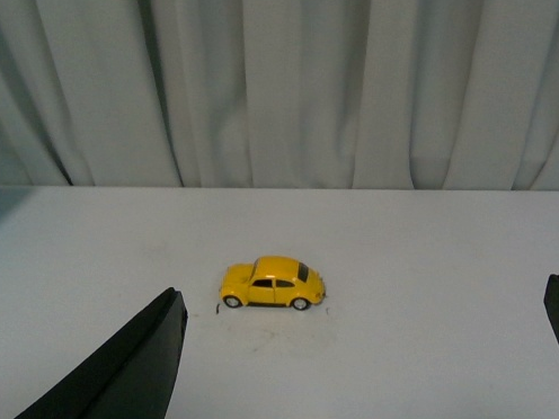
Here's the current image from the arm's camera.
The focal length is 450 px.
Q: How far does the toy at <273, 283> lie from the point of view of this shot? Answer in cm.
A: 42.4 centimetres
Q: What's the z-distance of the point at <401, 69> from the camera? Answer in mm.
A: 531 millimetres
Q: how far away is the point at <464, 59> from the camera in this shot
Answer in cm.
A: 54.3 centimetres
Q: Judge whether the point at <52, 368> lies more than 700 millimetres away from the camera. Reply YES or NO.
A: NO
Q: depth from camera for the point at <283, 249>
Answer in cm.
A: 55.2 centimetres
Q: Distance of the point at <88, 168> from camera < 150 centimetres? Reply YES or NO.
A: YES
